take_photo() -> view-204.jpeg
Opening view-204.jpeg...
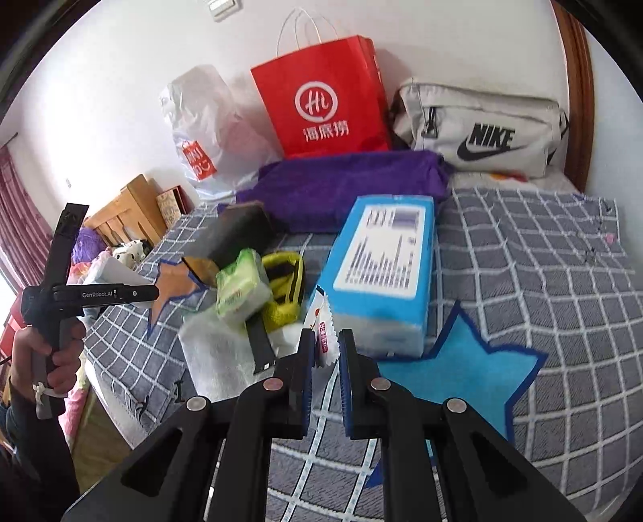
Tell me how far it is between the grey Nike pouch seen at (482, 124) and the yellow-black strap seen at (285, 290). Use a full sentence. The 3D distance between the grey Nike pouch seen at (482, 124) and the yellow-black strap seen at (285, 290) comes to 41.8 centimetres.
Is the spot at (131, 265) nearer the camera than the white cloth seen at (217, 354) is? nope
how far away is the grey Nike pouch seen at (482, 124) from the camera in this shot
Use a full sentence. The grey Nike pouch seen at (482, 124) lies at roughly 30.8 centimetres from the camera.
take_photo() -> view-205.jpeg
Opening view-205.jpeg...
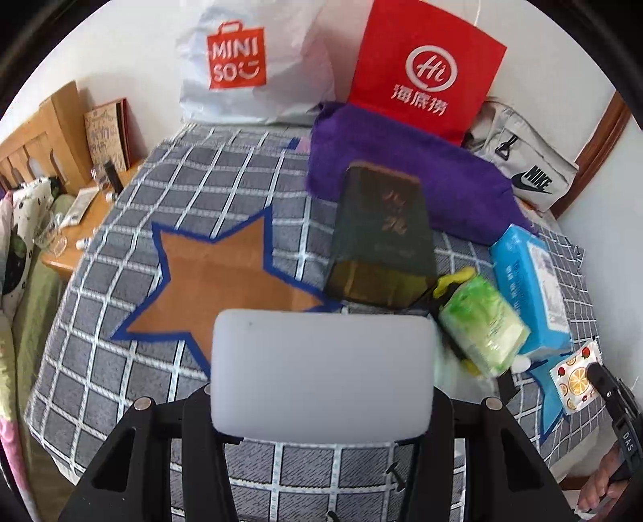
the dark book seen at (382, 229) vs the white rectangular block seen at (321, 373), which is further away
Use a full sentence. Between the dark book seen at (382, 229) and the white rectangular block seen at (321, 373), the object deeper in the scene is the dark book.
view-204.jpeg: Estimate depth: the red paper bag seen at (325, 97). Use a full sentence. The red paper bag seen at (325, 97) lies at roughly 37.9 centimetres from the camera.
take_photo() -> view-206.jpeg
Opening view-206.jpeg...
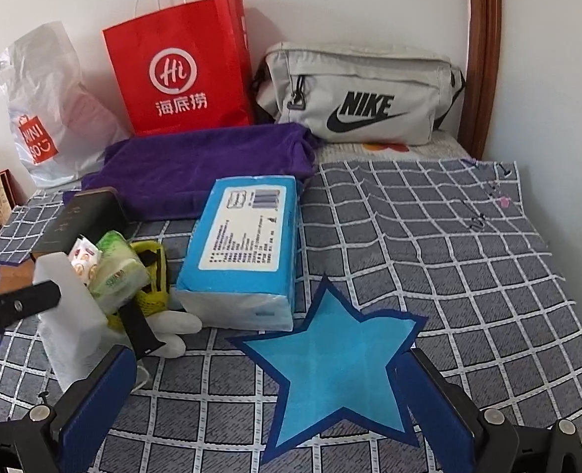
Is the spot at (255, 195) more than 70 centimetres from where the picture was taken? nope
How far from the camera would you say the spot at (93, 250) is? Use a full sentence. The image puts the spot at (93, 250) at a depth of 23.6 centimetres.
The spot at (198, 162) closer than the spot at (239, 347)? nope
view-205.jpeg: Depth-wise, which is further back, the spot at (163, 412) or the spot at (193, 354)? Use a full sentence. Depth comparison of the spot at (163, 412) and the spot at (193, 354): the farther is the spot at (193, 354).
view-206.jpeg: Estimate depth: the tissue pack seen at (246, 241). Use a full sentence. The tissue pack seen at (246, 241) lies at roughly 25.7 centimetres from the camera.
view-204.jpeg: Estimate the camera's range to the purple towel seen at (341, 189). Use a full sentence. The depth of the purple towel seen at (341, 189) is 41.4 centimetres.
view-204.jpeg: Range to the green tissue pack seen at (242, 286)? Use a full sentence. The green tissue pack seen at (242, 286) has a depth from the camera of 20.6 centimetres.
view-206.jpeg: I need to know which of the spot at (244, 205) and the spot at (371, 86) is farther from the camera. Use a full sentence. From the camera's viewpoint, the farther of the spot at (244, 205) and the spot at (371, 86) is the spot at (371, 86).
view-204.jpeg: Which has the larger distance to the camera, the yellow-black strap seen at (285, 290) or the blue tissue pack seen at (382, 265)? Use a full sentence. Looking at the yellow-black strap seen at (285, 290) and the blue tissue pack seen at (382, 265), the one further back is the yellow-black strap.
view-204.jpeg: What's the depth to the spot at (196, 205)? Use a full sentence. The estimated depth of the spot at (196, 205) from the camera is 86.1 centimetres.
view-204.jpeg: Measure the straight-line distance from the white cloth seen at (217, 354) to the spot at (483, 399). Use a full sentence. The estimated distance from the spot at (483, 399) to the white cloth seen at (217, 354) is 23.3 centimetres.
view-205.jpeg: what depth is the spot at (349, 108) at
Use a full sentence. The z-distance from the camera to the spot at (349, 108) is 33.1 centimetres.
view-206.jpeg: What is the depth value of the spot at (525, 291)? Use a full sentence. Along the camera's viewing axis, the spot at (525, 291) is 26.1 centimetres out.
